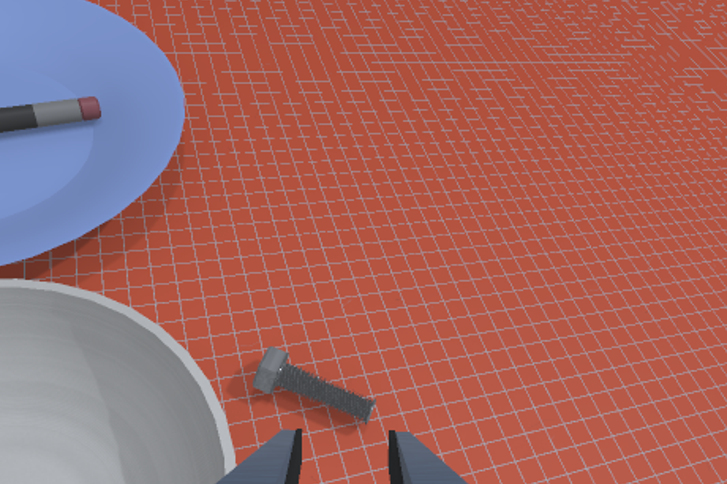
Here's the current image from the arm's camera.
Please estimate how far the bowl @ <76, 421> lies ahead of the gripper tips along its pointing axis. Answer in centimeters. about 6 centimeters
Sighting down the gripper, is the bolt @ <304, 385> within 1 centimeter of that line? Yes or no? no
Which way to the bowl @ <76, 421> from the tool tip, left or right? left
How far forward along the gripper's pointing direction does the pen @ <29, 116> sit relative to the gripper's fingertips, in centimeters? about 15 centimeters
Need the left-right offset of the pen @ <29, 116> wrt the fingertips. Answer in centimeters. left 14 centimeters
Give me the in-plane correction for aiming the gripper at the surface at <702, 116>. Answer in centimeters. right 24 centimeters, up 10 centimeters
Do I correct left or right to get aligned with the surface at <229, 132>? left
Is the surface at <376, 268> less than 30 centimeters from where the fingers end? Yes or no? yes
